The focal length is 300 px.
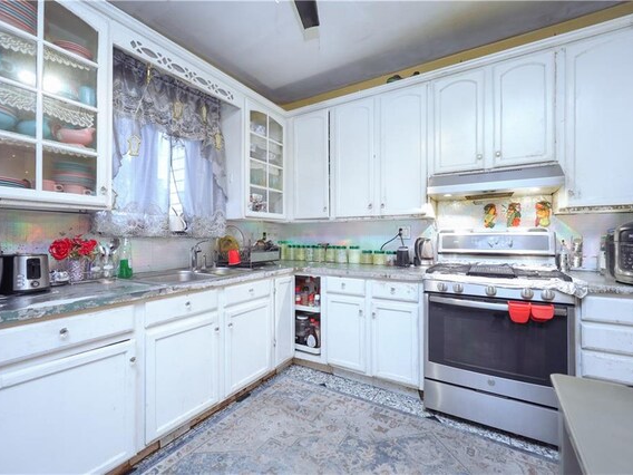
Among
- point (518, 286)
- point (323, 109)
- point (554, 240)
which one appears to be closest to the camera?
point (518, 286)

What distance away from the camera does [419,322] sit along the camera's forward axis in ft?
7.08

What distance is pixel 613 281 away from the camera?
1.78m

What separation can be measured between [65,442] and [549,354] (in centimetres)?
246

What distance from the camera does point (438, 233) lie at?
261cm

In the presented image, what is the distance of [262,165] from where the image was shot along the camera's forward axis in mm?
2811

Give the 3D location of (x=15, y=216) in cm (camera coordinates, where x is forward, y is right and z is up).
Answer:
(155, -161, 11)

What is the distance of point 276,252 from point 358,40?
6.16 feet

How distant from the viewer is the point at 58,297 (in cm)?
132

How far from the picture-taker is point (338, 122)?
2.81 metres

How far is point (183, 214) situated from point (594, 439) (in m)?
2.42

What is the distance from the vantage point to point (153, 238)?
2.22 metres

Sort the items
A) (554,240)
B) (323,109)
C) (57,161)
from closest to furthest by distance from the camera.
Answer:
(57,161)
(554,240)
(323,109)

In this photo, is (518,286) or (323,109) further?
(323,109)

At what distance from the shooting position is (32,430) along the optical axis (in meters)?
1.13

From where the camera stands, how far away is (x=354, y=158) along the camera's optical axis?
108 inches

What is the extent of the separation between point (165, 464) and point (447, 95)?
9.92 ft

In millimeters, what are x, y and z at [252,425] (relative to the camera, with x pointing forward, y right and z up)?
(1874, -407, -1185)

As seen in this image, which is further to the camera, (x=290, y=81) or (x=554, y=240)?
(x=290, y=81)

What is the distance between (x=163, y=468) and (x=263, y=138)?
8.24 ft

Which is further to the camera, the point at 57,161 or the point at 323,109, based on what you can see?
the point at 323,109

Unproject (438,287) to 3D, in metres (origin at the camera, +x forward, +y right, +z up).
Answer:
(2.02, 0.82, -0.33)

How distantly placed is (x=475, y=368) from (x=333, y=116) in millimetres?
2336
